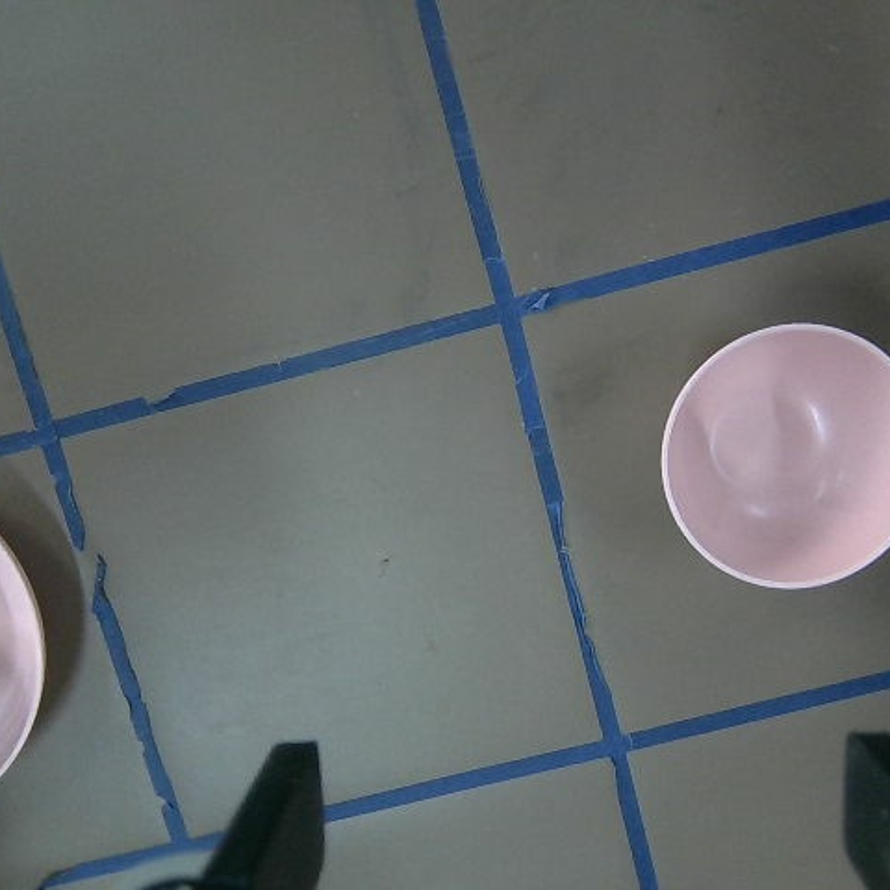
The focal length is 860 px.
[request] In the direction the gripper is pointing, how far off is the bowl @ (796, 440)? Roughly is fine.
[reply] 11 in
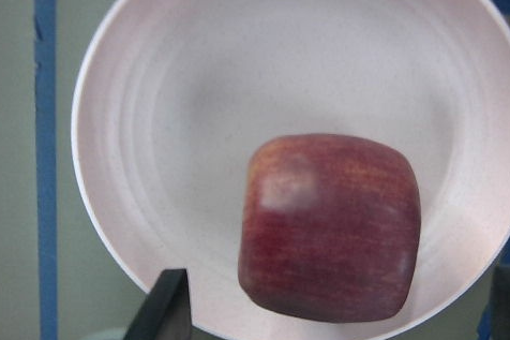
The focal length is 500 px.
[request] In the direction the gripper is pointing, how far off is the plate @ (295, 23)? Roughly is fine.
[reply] 3 in
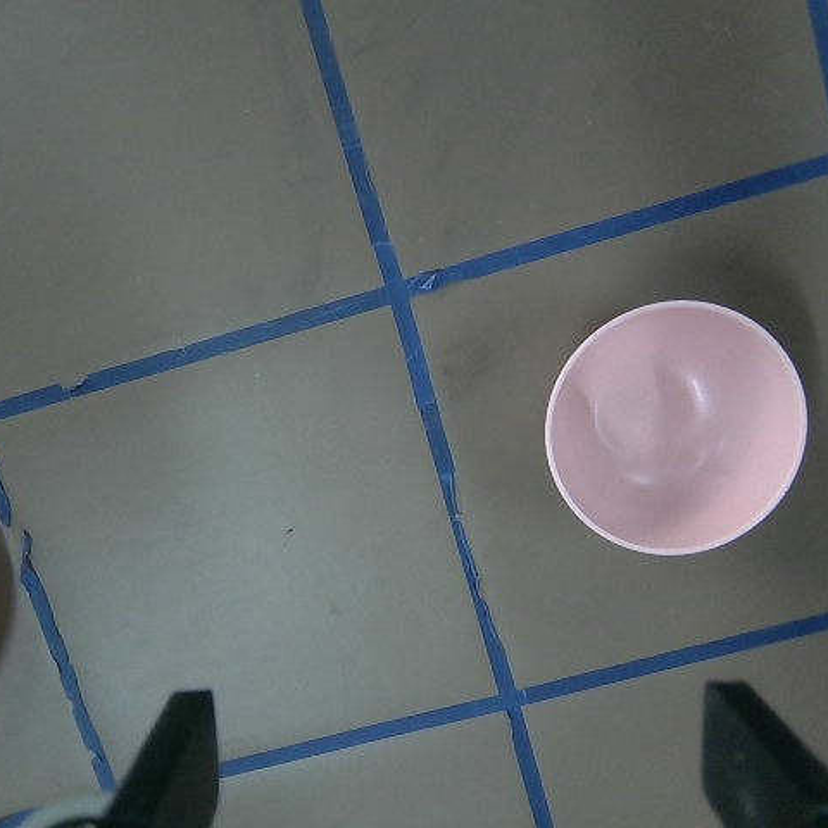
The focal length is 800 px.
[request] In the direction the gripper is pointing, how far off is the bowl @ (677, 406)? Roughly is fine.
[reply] 10 in
